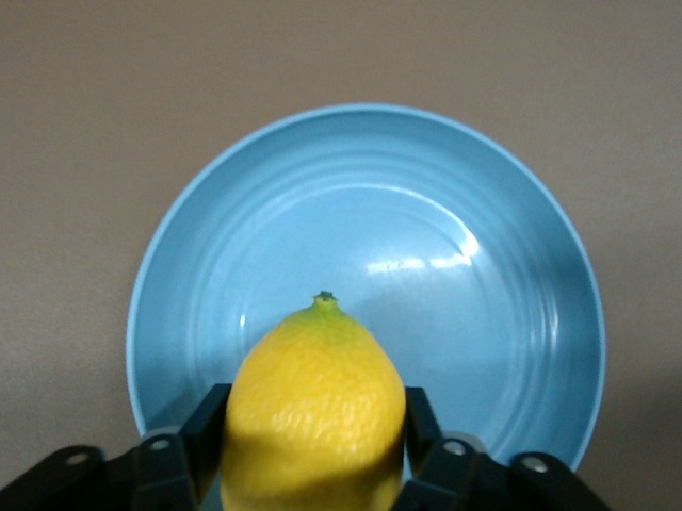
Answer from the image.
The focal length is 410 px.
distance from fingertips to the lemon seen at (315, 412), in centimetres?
I'd put it at 5.4 cm.
